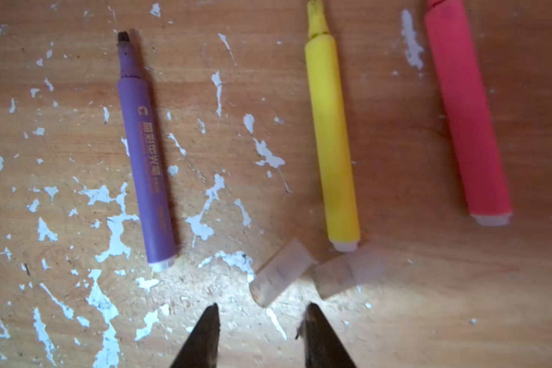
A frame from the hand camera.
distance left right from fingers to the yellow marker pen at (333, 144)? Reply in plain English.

3.6 cm to the right or so.

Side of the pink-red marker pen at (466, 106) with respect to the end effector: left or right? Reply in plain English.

Hmm, right.

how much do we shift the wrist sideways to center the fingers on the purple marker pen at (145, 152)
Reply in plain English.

About 6.0 cm to the left, I think.

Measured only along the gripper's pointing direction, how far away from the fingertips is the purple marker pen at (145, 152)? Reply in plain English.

Still 6.3 cm.

